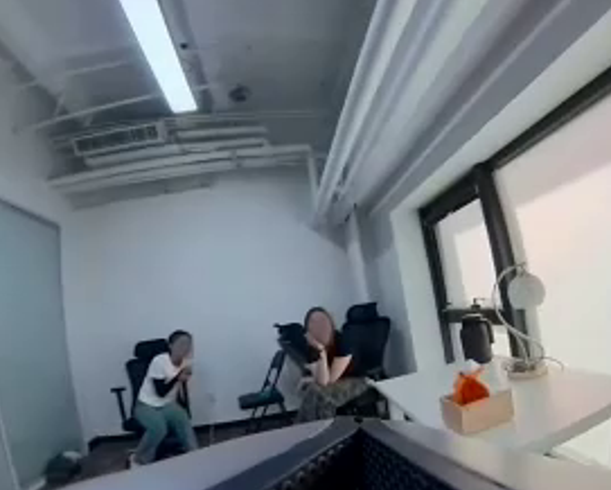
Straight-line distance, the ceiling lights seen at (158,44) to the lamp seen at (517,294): 231 cm.
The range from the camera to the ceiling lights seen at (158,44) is 187 cm.
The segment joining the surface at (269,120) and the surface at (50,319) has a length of 300 cm.
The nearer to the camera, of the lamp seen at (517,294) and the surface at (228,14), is the lamp seen at (517,294).
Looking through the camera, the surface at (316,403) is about 215 cm away.
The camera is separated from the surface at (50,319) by 299 cm.
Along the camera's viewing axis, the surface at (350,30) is 251 cm out.
